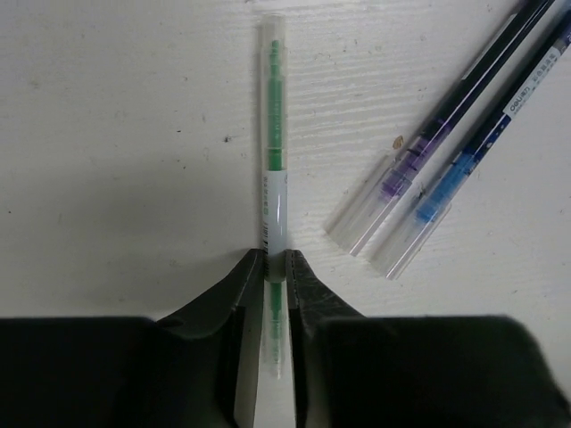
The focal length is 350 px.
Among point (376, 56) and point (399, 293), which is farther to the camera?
point (399, 293)

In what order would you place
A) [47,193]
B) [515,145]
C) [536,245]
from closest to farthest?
[47,193]
[515,145]
[536,245]

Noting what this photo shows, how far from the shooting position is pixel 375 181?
0.148m

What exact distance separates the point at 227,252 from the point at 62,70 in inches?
3.43

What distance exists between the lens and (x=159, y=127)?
0.416ft

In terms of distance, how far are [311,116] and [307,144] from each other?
0.011 m

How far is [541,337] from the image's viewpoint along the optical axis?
197 mm

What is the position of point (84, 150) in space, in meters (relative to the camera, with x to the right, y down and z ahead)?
(-0.074, -0.025, 0.125)

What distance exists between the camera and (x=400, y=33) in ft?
0.428

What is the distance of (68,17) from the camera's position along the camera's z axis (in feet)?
0.366

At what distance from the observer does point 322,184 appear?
0.145 meters

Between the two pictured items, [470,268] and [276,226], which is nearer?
[276,226]

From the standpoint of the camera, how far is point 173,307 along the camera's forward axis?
0.151m

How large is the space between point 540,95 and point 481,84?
3.4cm

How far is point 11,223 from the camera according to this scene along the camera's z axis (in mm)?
129

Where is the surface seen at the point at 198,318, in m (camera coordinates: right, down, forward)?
(-0.019, 0.022, 0.075)

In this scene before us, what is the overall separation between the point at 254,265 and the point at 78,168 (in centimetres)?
7.4
